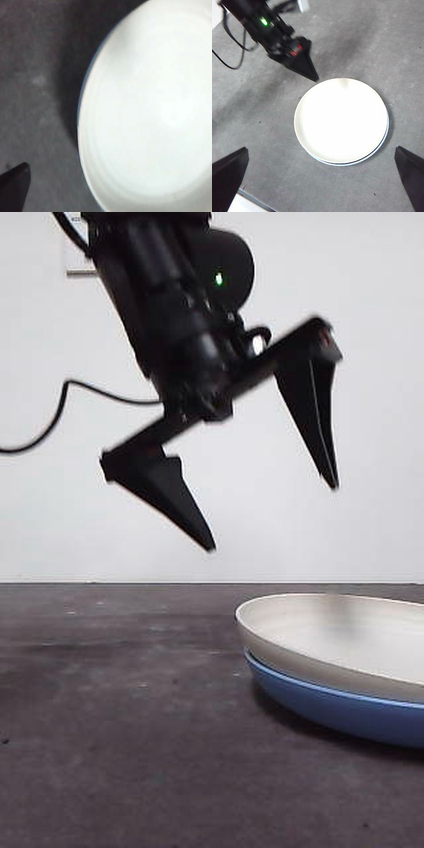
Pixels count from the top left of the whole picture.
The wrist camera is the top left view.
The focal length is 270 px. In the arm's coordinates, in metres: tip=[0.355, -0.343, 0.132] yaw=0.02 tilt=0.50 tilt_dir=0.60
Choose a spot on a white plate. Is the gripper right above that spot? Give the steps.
White plate: pixel (175, 110)
Spot straight below the gripper: (84, 134)
Offset right in the image: about 0.088 m
Offset up in the image: about 0.012 m
Image right, in the arm's axes = (cos(yaw), sin(yaw)) = (cos(0.02), sin(0.02)) = (1.000, 0.020)
Image up, in the arm's axes = (-sin(yaw), cos(yaw)) = (-0.020, 1.000)
Move = offset right * image right + offset up * image up = 0.088 * (1.000, 0.020) + 0.012 * (-0.020, 1.000) = (0.088, 0.014) m
New position = tip + move = (0.355, -0.343) + (0.088, 0.014) = (0.443, -0.329) m
Length of the move = sqrt(0.088^2 + 0.014^2) = 0.089 m
Lined up (within 0.02 m)? 0.089 >= 0.02, so no
